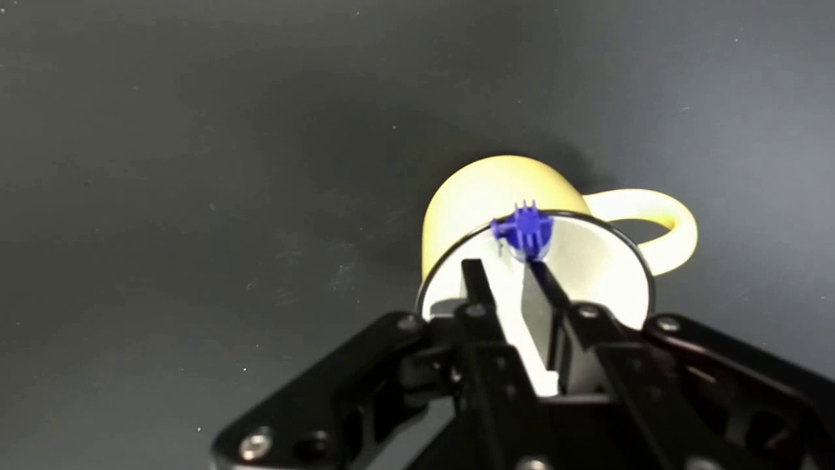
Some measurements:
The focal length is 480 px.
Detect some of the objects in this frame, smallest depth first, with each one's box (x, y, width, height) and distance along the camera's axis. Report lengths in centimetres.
- blue plastic part: [491, 201, 63, 61]; 15.9 cm
- yellow mug: [421, 155, 276, 126]; 20.6 cm

